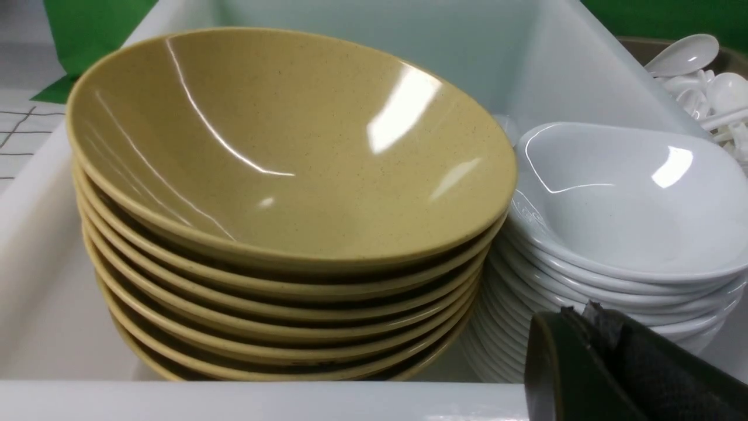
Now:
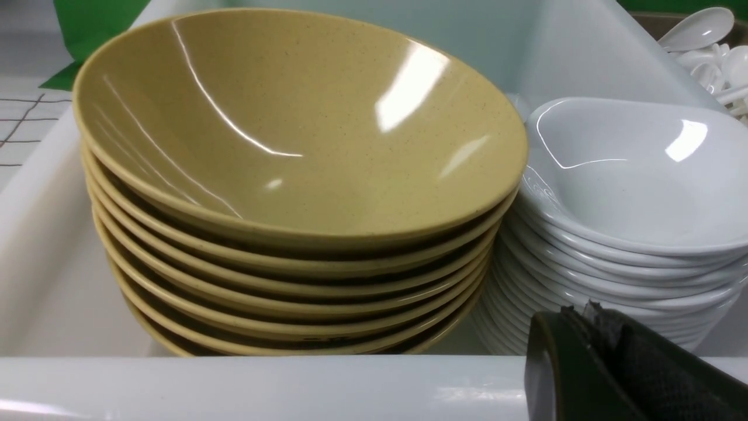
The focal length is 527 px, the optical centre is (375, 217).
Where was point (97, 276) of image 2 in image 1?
[84, 294]
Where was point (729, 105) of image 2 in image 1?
[714, 131]
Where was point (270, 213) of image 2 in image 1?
[260, 231]
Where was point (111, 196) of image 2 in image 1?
[101, 214]
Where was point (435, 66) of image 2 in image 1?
[427, 89]
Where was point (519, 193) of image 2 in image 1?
[508, 217]
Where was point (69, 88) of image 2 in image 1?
[62, 101]
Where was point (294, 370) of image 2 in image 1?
[283, 395]
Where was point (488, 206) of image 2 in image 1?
[478, 230]
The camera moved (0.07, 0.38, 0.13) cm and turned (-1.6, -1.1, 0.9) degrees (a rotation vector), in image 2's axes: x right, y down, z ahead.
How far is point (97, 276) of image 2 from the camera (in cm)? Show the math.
Match in image 1: (84, 294)
Lens distortion: small
Without the rotation = (84, 294) rotated by (1.6, 1.1, -0.9) degrees = (99, 283)
Disparity in y = 283 − 276 = 7 px, too small to triangulate
Depth by eye ≈ 28.8 cm
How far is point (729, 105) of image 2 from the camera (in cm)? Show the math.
Match in image 1: (714, 131)
Lens distortion: small
Without the rotation = (714, 131) rotated by (1.6, 1.1, -0.9) degrees = (729, 109)
Disparity in y = 109 − 105 = 4 px, too small to triangulate
Depth by eye ≈ 51.1 cm
